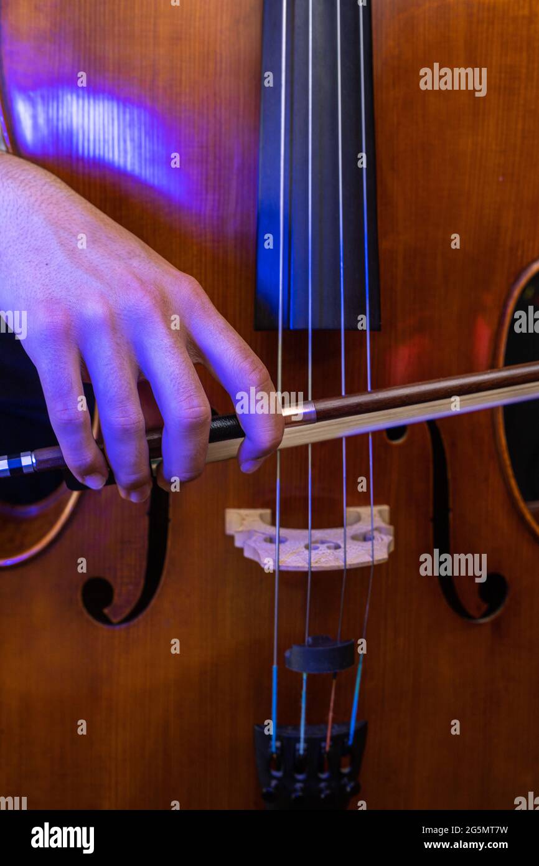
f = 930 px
How much length does the string over bridge at x=322, y=541 have? No need to be exact.
=> Somewhere around 9cm.
How far away does the string over bridge at x=322, y=541 sit from the point where this was shot? No need to be exact.
=> It's roughly 50cm from the lens.
